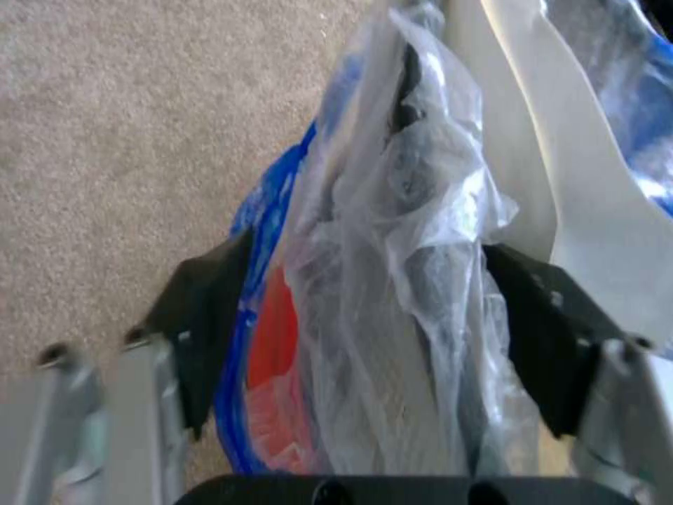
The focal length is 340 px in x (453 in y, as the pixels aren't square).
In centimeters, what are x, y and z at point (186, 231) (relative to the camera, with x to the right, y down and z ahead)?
(-13.7, -1.4, 30.9)

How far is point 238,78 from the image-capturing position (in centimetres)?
39.3

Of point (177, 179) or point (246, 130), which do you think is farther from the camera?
point (246, 130)

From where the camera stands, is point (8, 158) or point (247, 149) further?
point (247, 149)

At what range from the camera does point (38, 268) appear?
0.246 metres

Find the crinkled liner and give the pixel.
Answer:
(392, 231)

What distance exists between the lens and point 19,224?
249 millimetres

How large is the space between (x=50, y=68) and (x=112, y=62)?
0.048 m

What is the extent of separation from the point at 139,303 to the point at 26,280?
0.073 m

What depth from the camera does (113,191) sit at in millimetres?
288

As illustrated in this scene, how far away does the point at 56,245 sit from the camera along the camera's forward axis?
256 millimetres

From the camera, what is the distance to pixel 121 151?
0.989 ft

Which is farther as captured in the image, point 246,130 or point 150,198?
point 246,130

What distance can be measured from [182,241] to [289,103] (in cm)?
19.1

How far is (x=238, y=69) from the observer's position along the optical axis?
1.298 feet

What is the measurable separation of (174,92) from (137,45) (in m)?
0.050

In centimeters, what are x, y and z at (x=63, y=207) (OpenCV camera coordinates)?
(-21.6, -2.6, 26.6)

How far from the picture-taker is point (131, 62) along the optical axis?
0.332 metres
